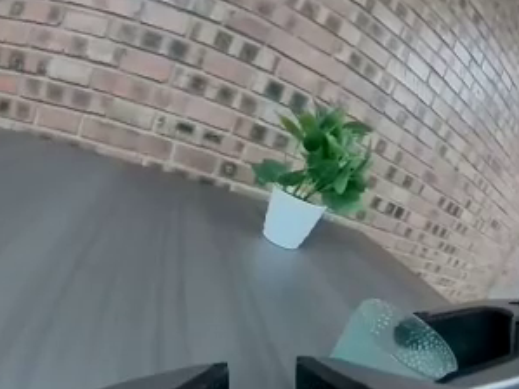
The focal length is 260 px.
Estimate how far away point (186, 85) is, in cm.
57.4
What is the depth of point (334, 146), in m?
0.395
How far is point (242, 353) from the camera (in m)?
0.219
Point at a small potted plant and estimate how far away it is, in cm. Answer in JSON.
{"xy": [332, 145], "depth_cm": 39.2}
